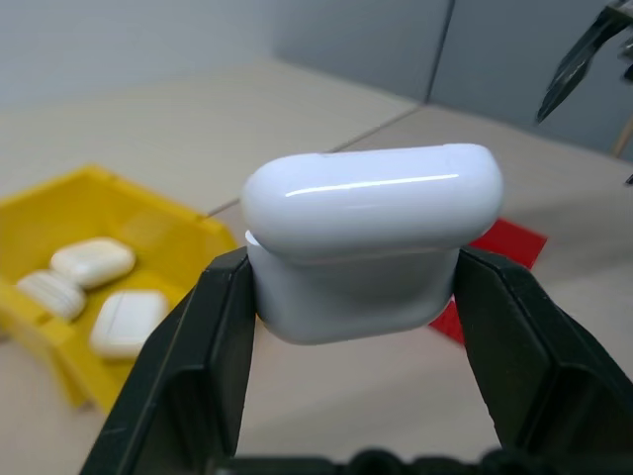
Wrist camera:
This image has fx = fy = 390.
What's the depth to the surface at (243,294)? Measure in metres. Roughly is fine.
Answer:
0.08 metres.
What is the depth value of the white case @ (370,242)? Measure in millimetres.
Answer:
72 millimetres.
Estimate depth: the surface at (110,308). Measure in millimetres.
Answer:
254 millimetres.
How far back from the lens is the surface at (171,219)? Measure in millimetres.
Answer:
258 millimetres.
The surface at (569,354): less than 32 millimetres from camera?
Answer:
No.
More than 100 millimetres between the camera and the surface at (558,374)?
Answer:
No.
